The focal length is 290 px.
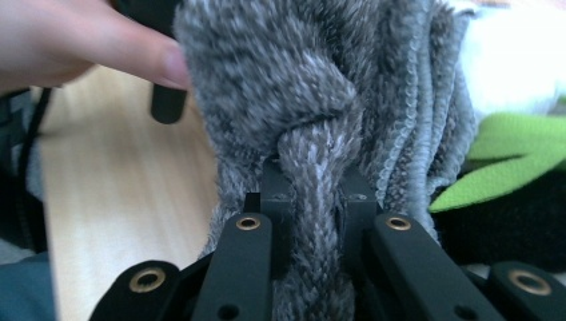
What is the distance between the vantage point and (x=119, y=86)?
27.9cm

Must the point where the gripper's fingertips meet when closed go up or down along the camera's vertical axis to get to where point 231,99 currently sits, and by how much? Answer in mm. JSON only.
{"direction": "up", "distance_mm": 24}

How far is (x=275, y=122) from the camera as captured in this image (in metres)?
0.085

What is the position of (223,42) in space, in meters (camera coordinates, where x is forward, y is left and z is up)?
(0.080, 0.016, 0.032)

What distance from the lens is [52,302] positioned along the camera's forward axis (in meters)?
0.227

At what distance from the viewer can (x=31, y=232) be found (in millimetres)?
334

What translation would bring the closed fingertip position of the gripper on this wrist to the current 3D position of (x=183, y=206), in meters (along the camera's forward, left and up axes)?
(0.099, 0.081, -0.027)

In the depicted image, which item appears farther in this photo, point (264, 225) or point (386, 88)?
point (386, 88)

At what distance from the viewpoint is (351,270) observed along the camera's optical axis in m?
0.080

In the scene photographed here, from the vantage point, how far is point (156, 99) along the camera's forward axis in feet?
0.609

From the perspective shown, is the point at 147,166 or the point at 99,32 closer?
the point at 99,32

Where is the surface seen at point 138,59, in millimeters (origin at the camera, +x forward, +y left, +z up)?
(113, 57, 40)

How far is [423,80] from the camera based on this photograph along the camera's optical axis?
112mm

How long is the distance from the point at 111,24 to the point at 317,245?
4.38 inches

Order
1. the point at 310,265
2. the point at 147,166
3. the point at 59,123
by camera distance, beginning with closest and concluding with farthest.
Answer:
the point at 310,265 → the point at 147,166 → the point at 59,123

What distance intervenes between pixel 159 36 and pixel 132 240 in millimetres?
150

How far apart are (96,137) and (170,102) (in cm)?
11.4

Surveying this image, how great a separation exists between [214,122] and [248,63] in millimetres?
23

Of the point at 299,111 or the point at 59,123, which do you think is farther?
the point at 59,123

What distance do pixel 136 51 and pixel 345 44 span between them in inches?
3.14

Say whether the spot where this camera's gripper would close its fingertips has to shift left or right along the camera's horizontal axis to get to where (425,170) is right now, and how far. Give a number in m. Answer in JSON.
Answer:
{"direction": "right", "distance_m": 0.038}

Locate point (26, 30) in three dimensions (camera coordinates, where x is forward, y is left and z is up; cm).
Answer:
(11.5, 10.2, 5.2)

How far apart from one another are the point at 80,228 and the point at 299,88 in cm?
21.6

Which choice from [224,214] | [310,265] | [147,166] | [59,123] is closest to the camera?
[310,265]

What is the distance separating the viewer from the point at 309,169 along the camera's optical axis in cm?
8.1

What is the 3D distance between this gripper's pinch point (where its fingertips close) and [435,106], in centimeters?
6.3

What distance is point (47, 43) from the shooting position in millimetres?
116
